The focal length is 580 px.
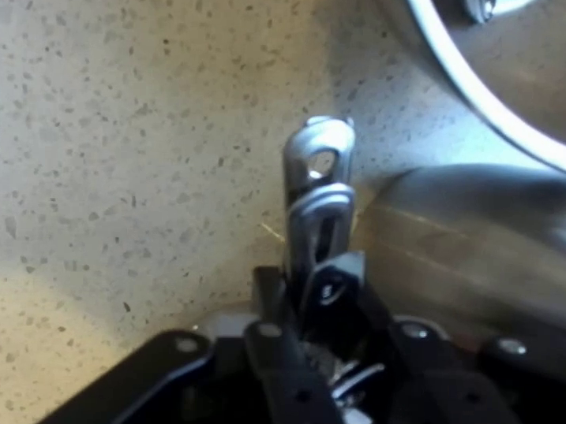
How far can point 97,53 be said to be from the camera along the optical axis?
7.49 inches

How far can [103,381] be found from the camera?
4.01 inches

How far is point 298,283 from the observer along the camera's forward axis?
15.4 centimetres

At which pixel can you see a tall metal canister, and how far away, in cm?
[481, 249], 16.6 cm

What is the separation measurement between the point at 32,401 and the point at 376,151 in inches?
6.42

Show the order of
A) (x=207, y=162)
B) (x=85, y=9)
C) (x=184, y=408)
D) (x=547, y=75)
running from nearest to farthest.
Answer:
(x=184, y=408)
(x=85, y=9)
(x=207, y=162)
(x=547, y=75)

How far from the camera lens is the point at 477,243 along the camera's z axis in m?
0.17

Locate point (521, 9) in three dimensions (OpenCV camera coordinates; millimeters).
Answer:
(90, -78, 244)

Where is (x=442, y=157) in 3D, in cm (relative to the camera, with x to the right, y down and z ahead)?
(6.4, -2.2, 25.0)

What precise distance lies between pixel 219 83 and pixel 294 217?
0.246 feet

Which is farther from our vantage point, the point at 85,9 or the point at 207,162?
the point at 207,162

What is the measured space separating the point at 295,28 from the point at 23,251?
0.412 ft

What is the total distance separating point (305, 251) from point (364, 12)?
112mm

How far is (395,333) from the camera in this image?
12.8 cm

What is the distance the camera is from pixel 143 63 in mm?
196

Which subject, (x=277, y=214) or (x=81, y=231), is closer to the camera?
(x=81, y=231)

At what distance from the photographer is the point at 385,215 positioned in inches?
8.48

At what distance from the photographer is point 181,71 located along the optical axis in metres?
0.20
